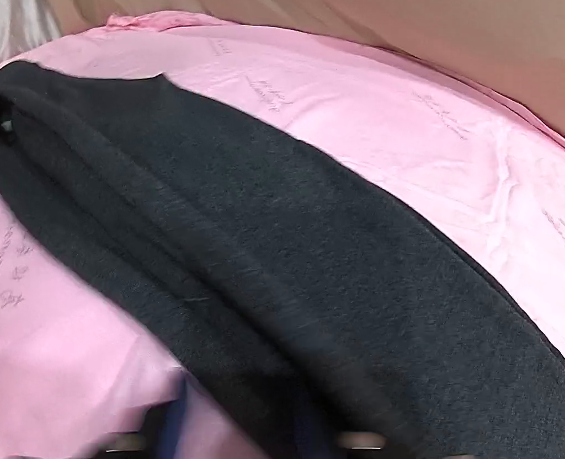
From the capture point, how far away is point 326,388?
11.0 centimetres

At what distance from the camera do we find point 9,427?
0.274ft

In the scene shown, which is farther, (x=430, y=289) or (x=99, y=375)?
(x=430, y=289)

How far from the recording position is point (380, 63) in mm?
459

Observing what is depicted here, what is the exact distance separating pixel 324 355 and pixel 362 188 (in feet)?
0.357

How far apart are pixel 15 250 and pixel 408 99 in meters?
0.433

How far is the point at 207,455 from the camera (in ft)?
0.318

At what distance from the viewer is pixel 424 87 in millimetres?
420

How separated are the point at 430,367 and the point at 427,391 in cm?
1.1

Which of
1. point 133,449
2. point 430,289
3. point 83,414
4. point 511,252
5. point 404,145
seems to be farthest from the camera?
point 404,145

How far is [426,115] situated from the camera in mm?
364

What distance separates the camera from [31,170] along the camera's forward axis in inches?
7.79

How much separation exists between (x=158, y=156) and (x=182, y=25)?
0.579 meters

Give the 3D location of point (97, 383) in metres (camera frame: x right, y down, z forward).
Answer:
(-0.072, 0.058, 0.109)

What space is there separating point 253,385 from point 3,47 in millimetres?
963

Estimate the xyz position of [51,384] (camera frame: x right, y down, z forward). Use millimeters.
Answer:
(-93, 59, 103)

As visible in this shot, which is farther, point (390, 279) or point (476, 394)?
point (390, 279)

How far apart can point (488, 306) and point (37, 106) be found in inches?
13.12

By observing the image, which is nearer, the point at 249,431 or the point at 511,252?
the point at 249,431

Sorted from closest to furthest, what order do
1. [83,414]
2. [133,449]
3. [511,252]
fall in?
[133,449]
[83,414]
[511,252]

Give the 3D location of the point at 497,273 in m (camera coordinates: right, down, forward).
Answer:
(0.142, 0.022, 0.191)

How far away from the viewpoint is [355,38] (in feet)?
1.542

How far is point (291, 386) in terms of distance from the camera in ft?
0.380
